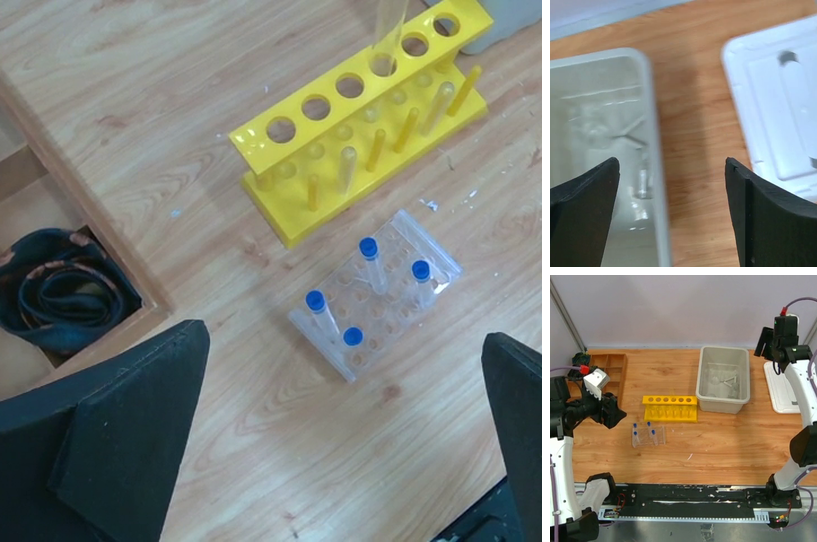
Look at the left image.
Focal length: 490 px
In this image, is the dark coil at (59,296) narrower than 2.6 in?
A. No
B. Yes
A.
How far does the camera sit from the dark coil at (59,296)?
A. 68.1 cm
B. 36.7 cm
B.
